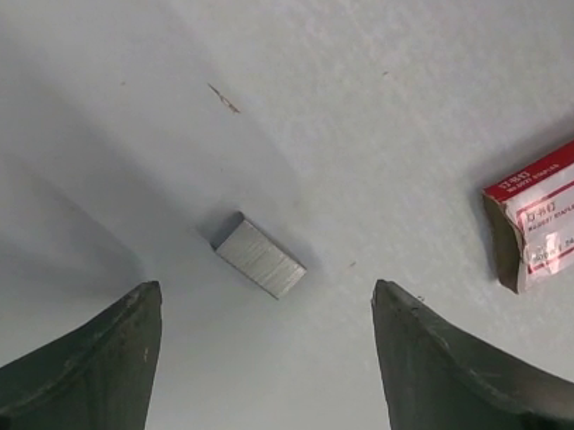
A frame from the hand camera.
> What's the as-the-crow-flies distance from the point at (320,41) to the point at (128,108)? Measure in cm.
about 5.1 centimetres
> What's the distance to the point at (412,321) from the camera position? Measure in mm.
about 120 millimetres
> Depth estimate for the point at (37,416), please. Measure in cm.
about 7.0 centimetres
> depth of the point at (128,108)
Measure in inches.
about 5.0 inches
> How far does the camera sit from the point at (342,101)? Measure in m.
about 0.150 metres
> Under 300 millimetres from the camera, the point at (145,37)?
yep
